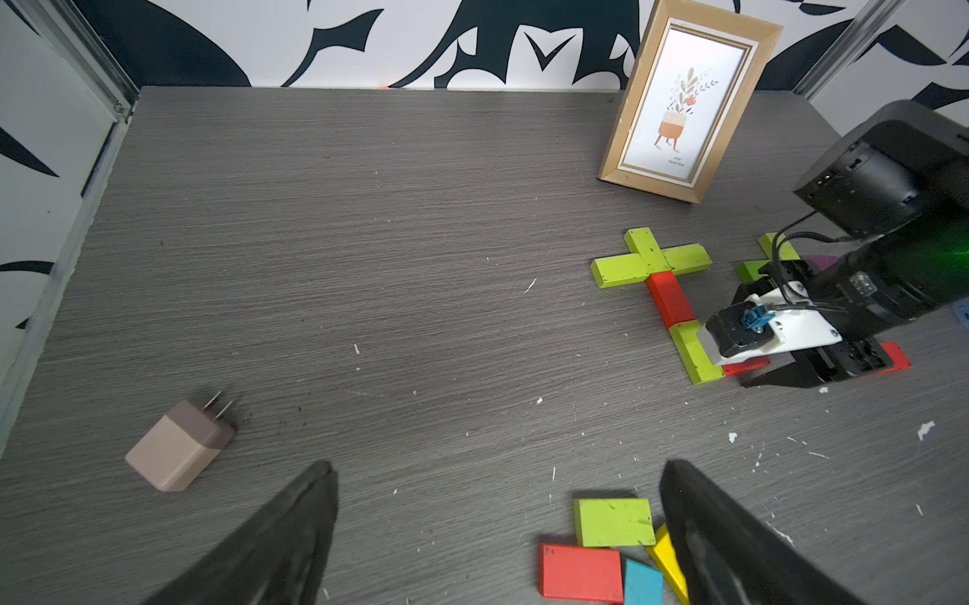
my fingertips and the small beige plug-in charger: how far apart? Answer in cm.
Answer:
27.0 cm.
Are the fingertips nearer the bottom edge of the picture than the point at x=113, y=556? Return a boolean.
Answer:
False.
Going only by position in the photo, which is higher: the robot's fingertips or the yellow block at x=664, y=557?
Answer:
The robot's fingertips.
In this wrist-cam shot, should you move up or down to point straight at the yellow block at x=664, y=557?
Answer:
Down.
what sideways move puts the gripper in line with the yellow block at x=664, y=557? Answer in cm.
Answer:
Right by 13.2 cm.
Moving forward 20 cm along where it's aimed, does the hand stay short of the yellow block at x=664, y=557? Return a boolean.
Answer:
False
